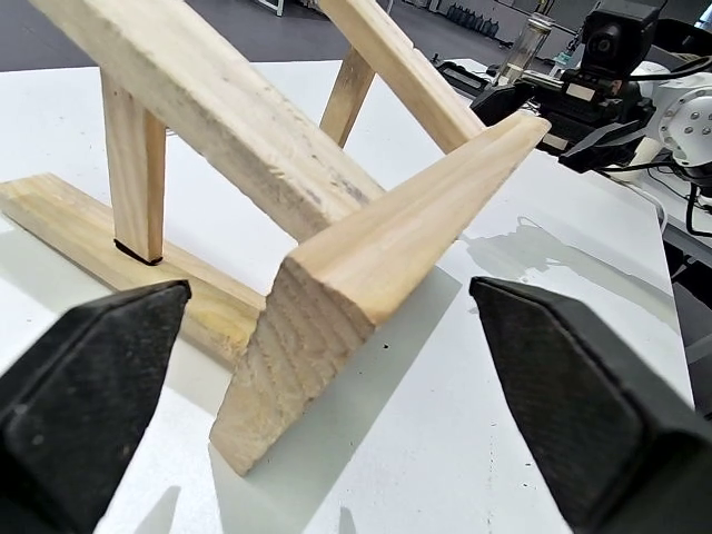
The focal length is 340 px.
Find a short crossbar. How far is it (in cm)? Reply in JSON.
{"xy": [132, 168], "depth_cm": 16.0}
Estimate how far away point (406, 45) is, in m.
0.229
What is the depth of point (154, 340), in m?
0.088
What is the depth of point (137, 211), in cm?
17.4
